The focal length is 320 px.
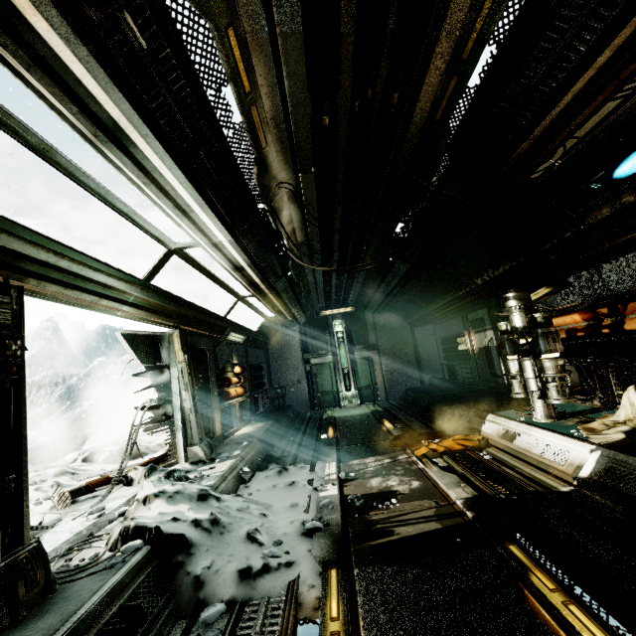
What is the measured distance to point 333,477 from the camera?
5.59 meters

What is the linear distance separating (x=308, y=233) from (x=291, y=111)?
3448mm

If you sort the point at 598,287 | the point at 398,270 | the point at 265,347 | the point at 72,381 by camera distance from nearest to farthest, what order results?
the point at 598,287, the point at 398,270, the point at 265,347, the point at 72,381

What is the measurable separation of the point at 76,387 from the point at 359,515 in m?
21.9

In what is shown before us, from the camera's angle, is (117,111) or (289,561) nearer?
(117,111)

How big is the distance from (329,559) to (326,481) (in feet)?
7.34

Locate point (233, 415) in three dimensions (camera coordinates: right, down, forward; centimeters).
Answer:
(-249, 286, 930)

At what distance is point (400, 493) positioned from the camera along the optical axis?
4.66 m

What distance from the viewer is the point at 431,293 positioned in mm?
10281

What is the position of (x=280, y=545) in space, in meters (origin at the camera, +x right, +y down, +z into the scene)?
(-0.42, 2.56, 3.58)

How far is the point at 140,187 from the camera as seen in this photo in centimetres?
328

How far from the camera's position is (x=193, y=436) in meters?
6.25

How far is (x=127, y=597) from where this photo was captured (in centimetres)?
265

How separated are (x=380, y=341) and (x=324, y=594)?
503 inches

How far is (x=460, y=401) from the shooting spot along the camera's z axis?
354 inches

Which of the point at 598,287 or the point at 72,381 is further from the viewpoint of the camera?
the point at 72,381

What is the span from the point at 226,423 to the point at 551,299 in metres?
8.59

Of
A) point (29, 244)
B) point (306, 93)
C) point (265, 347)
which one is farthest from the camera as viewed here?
point (265, 347)

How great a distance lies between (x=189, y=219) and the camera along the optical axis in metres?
4.04

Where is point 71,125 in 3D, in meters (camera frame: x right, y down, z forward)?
(-1.89, -1.47, 2.43)

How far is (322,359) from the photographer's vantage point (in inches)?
595

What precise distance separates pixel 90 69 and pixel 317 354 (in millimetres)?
13603

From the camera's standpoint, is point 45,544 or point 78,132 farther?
point 45,544
